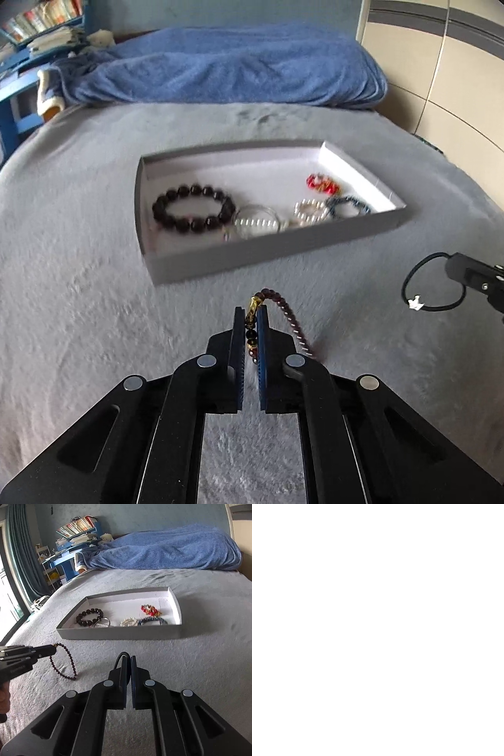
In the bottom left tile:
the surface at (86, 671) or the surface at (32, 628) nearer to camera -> The surface at (86, 671).
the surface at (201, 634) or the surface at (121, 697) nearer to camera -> The surface at (121, 697).
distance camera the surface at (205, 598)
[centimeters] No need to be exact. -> 32 cm.
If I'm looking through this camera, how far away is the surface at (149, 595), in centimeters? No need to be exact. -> 36 cm.
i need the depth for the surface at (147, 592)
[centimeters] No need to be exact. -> 36 cm.
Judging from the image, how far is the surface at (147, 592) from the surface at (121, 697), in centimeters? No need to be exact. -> 34 cm.
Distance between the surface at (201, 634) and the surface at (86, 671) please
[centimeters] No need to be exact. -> 24 cm.
